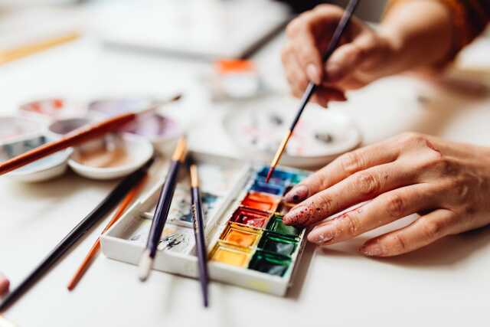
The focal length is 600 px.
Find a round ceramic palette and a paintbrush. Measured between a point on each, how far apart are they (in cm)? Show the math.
Round ceramic palette: at (305, 139), depth: about 51.4 cm
Paintbrush: at (162, 210), depth: about 37.2 cm
Difference across the image: about 11.3 cm
Depth difference = 51.4 - 37.2 = 14.2 cm
Distance = sqrt(difference across the image^2 + depth difference^2) = sqrt(11.3^2 + 14.2^2) = 18.1 cm
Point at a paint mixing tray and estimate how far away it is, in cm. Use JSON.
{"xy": [225, 228], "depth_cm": 37.9}
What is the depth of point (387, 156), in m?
0.41
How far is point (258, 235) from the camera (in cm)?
37.5
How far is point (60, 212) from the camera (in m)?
0.41
